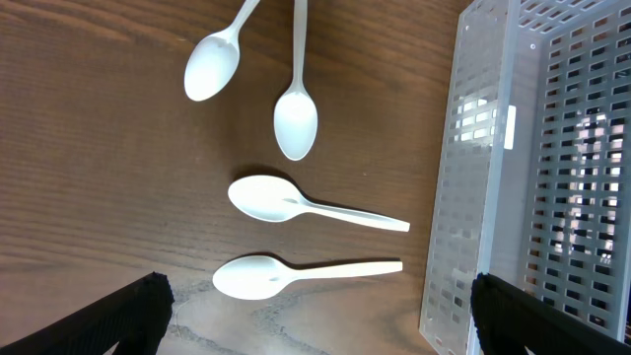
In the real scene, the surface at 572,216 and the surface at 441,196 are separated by 4.5 inches, point to point.
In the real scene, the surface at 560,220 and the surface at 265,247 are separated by 10.7 inches, point to point.
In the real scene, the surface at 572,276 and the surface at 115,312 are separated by 13.5 inches, point to point.
